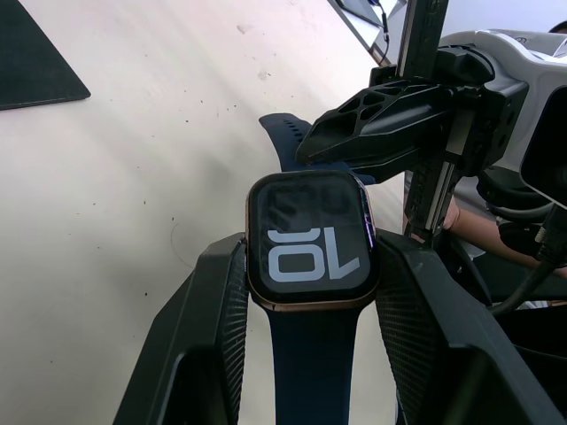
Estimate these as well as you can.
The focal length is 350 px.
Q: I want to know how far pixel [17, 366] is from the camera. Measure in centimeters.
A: 10.8 cm
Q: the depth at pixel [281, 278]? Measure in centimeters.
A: 8.7 cm
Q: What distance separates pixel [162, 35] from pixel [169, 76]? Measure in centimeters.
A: 3.8 cm
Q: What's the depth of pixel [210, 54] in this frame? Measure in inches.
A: 10.4 in
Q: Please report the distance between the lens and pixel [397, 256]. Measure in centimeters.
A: 8.0 cm
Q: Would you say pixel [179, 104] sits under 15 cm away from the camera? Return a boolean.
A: false
